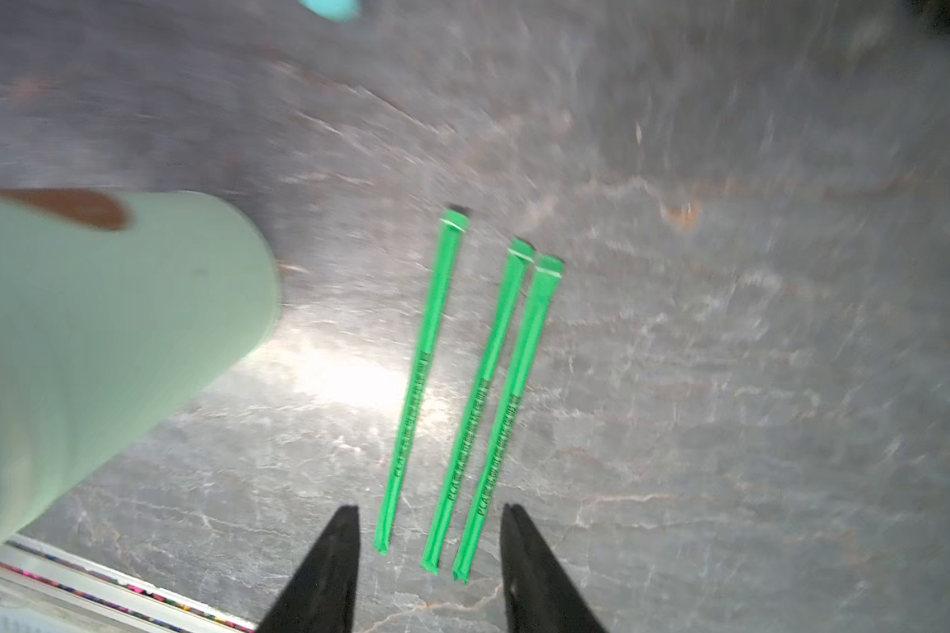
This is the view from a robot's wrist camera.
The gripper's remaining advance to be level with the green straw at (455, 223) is 150 mm.
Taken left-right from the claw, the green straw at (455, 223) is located 15 mm to the right.
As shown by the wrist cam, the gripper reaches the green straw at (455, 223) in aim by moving up.
